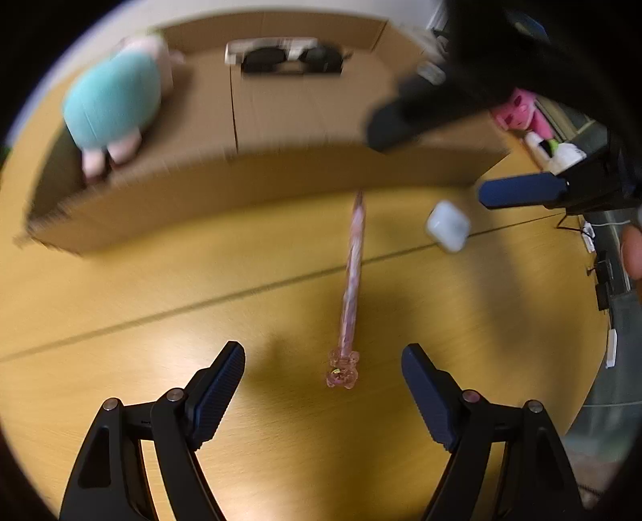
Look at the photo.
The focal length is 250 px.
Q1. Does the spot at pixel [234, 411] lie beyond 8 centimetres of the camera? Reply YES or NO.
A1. YES

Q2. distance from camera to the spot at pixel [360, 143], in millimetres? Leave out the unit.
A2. 138

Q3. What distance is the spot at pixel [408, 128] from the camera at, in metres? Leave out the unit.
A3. 0.067

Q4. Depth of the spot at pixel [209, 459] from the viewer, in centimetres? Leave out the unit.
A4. 13.5

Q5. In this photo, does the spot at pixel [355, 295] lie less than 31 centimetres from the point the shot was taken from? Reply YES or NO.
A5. YES

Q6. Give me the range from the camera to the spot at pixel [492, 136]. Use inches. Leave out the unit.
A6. 7.6

